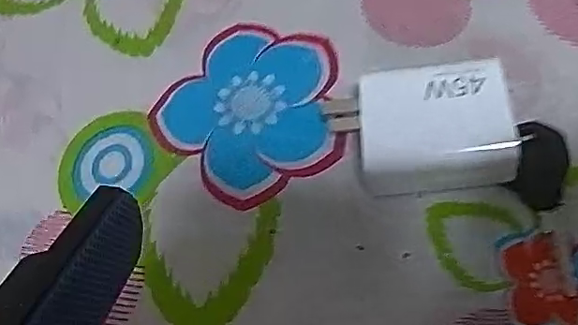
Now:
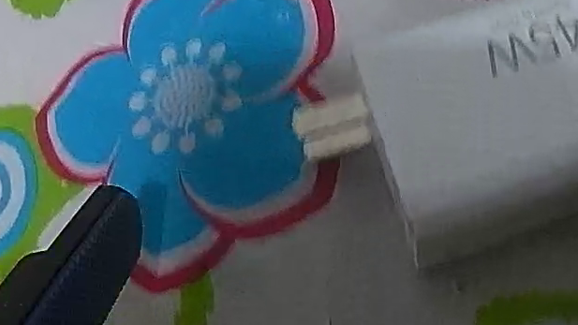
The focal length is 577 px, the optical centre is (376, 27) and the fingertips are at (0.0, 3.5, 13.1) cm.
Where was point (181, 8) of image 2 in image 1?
[240, 53]
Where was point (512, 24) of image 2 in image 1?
[442, 75]
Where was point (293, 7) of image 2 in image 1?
[313, 54]
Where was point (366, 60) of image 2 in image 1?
[358, 83]
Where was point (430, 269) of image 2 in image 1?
[400, 188]
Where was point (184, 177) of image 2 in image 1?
[255, 147]
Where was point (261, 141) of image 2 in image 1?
[301, 126]
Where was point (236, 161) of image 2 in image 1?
[287, 137]
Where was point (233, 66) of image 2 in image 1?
[280, 87]
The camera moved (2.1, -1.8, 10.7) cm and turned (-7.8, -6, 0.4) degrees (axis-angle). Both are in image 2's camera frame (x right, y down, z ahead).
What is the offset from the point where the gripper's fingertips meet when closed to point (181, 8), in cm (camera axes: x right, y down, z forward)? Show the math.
In image 1: (240, 53)
Lens distortion: small
Without the rotation = (240, 53) rotated by (7.8, 6, -0.4) degrees = (302, -25)
Parallax in x = 302 - 181 = 121 px
Pixels from centre = 302 - 376 = -74 px
Depth = (focal length * move right - pixels from centre * move ahead) / parallax = (577 * 2.1 - (-74) * 10.7) / 121 = (1211.7 - (-791.8)) / 121 = 2003.5 / 121 = 16.6 cm
Right of the camera: about -5.8 cm
Down from the camera: about -0.6 cm
Offset = (right, down, depth) - fingertips = (-5.8, -0.6, 16.6) - (0.0, 3.5, 13.1) = (-5.8, -4.1, 3.5) cm
Between the fingers? no
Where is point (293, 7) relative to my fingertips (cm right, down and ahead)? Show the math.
In image 1: (313, 54)
Lens distortion: small
Without the rotation = (313, 54) rotated by (7.8, 6, -0.4) degrees = (374, -24)
Parallax in x = 374 - 293 = 81 px
Pixels from centre = 374 - 376 = -2 px
Depth = (focal length * move right - pixels from centre * move ahead) / parallax = (577 * 2.1 - (-2) * 10.7) / 81 = (1211.7 - (-21.4)) / 81 = 1233.1 / 81 = 15.2 cm
Right of the camera = (x - centre x) * depth / focal length = (293 - 376) * 15.2 / 577 = -2.2 cm
Down from the camera = (y - centre y) * depth / focal length = (7 - 27) * 15.2 / 577 = -0.5 cm
Offset = (right, down, depth) - fingertips = (-2.2, -0.5, 15.2) - (0.0, 3.5, 13.1) = (-2.2, -4.0, 2.1) cm
Between the fingers? no
